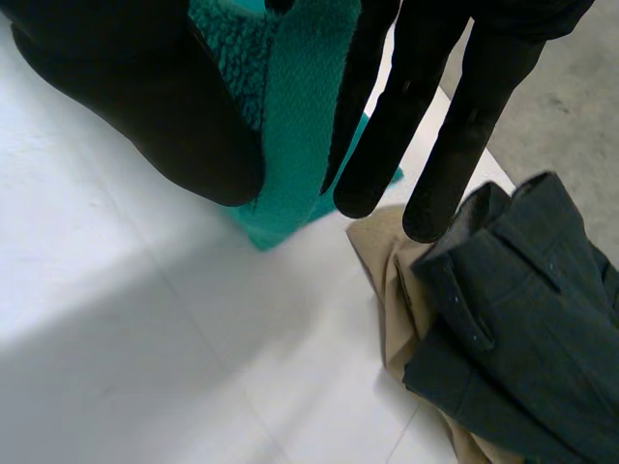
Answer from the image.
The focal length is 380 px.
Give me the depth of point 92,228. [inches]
7.8
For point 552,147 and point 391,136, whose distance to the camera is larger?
point 552,147
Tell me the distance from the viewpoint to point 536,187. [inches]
10.9
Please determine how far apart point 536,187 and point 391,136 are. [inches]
8.1
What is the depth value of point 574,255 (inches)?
10.0
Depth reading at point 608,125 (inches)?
19.6
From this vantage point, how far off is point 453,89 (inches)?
23.4
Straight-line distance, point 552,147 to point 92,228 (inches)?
23.4
